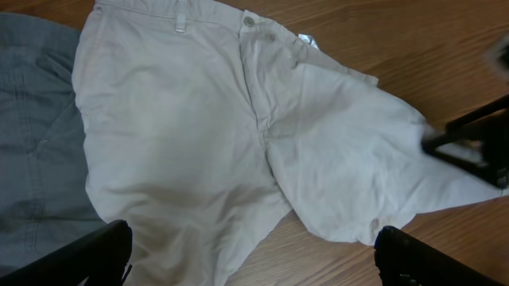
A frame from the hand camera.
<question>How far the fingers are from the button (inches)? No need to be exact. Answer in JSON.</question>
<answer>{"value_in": 15}</answer>
